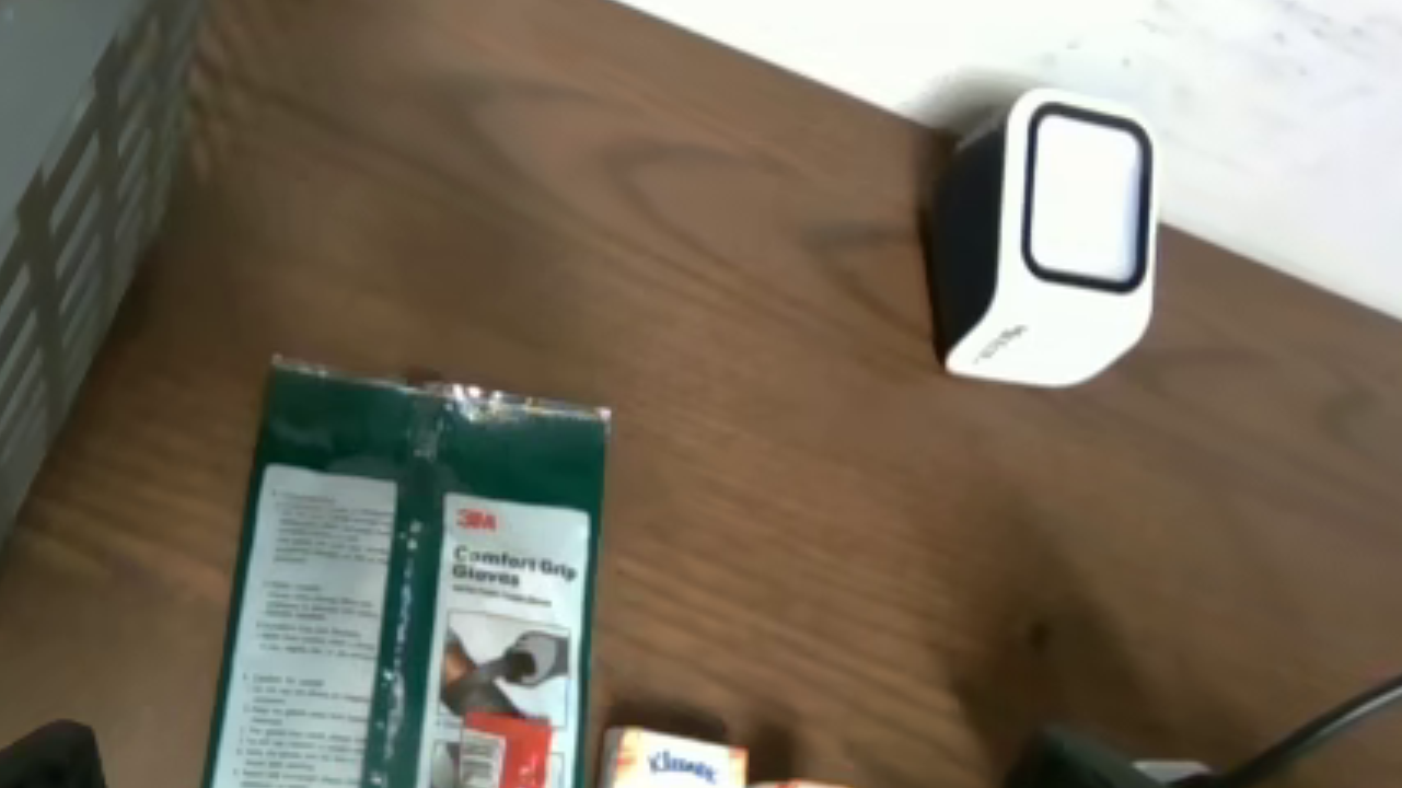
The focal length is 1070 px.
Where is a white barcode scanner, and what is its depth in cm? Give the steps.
Pixel: (1045, 195)
Endpoints: (1044, 90), (1044, 385)
Apparent size = 385 − 90 = 295 px
Actual size ≈ 14.2 cm
Distance = focal length × actual size / apparent size = 1070 × 14.2 / 295 = 51.5 cm
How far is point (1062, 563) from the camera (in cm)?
51.3
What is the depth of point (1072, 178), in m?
0.495
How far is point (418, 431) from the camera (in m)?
0.434
